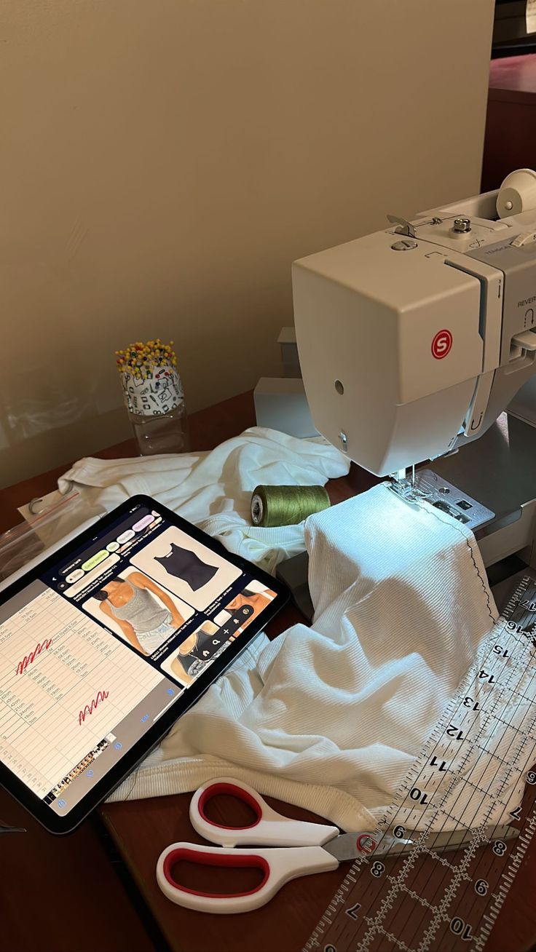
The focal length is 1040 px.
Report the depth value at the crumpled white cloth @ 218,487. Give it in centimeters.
Approx. 84 cm
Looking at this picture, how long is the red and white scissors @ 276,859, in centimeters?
Approx. 21 cm
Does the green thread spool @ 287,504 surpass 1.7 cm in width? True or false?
True
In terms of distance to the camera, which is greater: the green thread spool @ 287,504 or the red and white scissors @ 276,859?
The green thread spool
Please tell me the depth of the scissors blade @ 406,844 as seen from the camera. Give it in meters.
Approx. 0.59 m
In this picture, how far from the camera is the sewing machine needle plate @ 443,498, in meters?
Approx. 0.75 m
